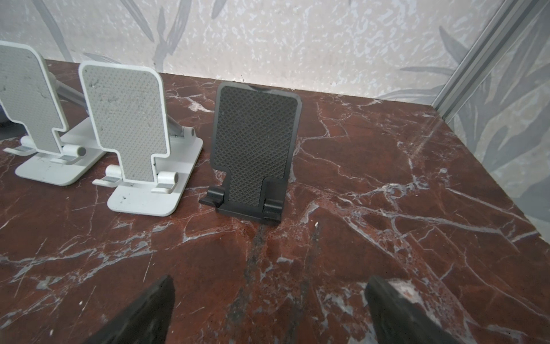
### Approach-axis distance from fingertips to the white phone stand at pixel [157, 147], please.
1: 10.1 centimeters
2: 6.0 centimeters
1

### Which one, up or down in the camera frame, makes the tool point straight at the white phone stand at pixel [157, 147]?
1: down
2: up
2

### Gripper needs to go left or right to reach the white phone stand at pixel [157, 147]?
1: left
2: right
1

